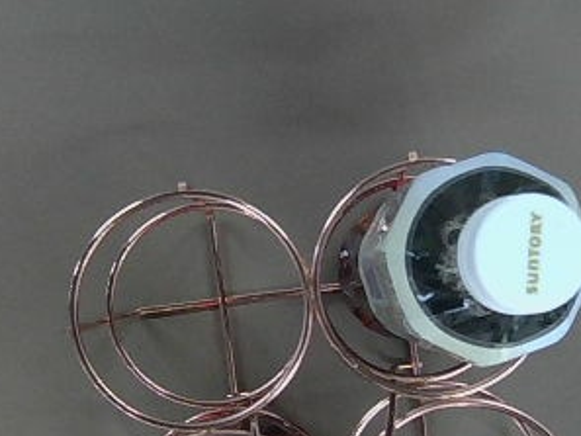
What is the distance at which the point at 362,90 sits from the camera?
43.9 centimetres

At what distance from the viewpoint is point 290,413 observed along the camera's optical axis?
43.0 cm

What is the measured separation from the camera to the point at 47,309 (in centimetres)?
43.7

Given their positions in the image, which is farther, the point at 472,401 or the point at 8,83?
the point at 8,83

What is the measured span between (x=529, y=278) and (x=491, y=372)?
0.217 metres

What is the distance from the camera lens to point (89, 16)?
0.446m

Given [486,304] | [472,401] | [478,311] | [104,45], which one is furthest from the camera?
[104,45]

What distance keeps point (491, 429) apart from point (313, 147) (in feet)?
0.524

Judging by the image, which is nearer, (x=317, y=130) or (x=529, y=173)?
(x=529, y=173)

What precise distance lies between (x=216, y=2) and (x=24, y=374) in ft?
0.652

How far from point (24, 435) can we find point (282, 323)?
134 millimetres

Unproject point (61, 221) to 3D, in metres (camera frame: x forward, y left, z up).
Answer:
(0.439, 0.109, -0.002)

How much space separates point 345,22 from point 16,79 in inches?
6.22

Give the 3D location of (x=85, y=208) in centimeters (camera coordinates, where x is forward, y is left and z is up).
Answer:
(44.0, 9.7, 0.4)

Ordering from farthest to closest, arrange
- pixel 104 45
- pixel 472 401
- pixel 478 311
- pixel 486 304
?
pixel 104 45, pixel 472 401, pixel 478 311, pixel 486 304

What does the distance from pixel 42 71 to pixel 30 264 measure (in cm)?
9.2

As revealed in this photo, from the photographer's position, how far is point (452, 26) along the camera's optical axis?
440 millimetres

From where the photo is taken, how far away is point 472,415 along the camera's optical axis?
427 mm

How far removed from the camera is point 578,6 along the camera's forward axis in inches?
17.27

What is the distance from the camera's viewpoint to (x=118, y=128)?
1.450 ft

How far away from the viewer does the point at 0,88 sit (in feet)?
1.459

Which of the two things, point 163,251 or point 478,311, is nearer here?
point 478,311

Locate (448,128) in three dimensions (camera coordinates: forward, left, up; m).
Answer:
(0.437, -0.076, 0.043)
